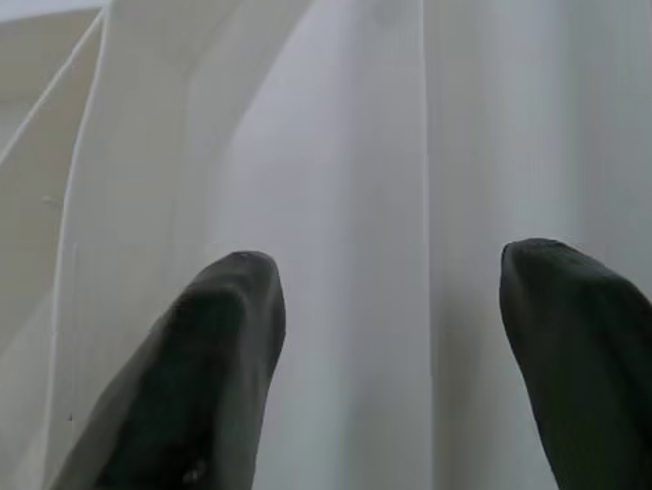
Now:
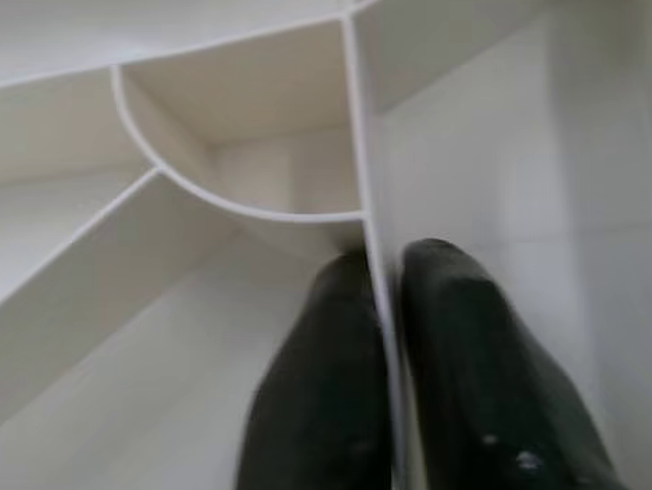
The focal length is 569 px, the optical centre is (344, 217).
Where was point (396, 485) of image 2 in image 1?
on the gripper
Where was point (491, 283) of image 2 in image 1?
on the gripper
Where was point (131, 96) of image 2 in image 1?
out of view
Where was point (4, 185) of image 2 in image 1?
out of view
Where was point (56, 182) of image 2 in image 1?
out of view
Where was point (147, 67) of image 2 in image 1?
out of view
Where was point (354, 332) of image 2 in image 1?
on the gripper
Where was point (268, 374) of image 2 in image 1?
on the gripper
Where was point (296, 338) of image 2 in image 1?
on the gripper
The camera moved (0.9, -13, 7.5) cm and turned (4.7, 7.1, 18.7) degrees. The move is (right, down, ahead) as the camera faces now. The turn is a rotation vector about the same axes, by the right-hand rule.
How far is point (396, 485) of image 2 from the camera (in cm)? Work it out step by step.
Match in image 1: it moves with the camera, so can't triangulate
Estimated depth ≈ 6.7 cm
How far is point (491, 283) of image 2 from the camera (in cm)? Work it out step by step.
Match in image 1: it moves with the camera, so can't triangulate
Estimated depth ≈ 7.5 cm
